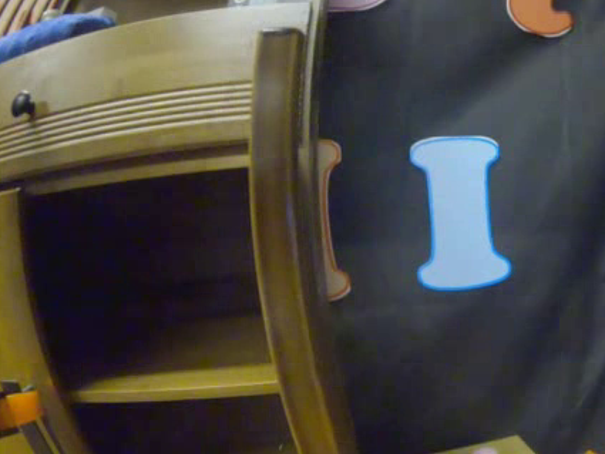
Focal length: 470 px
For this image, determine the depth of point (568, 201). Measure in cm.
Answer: 76.4 cm
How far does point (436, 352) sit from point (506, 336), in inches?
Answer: 5.8 in
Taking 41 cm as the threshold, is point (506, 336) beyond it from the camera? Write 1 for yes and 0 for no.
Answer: 1
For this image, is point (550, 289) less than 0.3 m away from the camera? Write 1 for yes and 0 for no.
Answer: 0
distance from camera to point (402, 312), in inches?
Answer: 32.6 in
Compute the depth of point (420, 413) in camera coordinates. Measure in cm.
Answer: 85.1 cm
